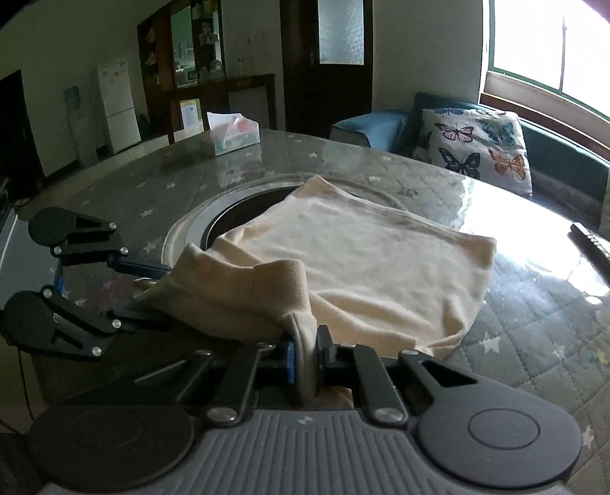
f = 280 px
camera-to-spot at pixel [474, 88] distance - 1.3 metres
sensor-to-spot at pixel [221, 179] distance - 0.5 metres
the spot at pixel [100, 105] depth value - 2.9 metres
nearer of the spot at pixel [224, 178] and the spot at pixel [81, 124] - The spot at pixel [224, 178]
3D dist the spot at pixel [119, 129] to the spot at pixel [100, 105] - 0.5 metres
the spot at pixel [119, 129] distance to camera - 3.2 metres
